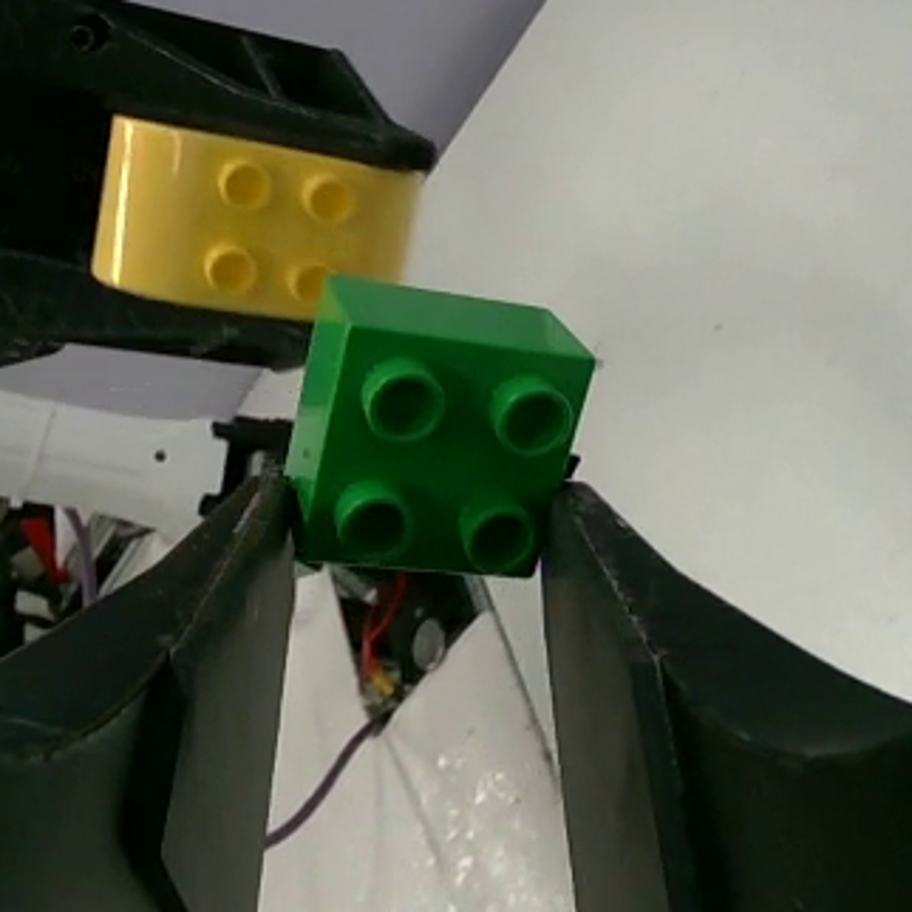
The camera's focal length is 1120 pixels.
Check the length of the yellow brick @ (236,225).
A) 4.4in
B) 2.3in
B

Is the yellow brick @ (236,225) more than 2.6in in width?
A) Yes
B) No
B

Can you tell how far the yellow brick @ (236,225) is from the camera?
A) 8.2in
B) 34.7in
C) 16.9in
A

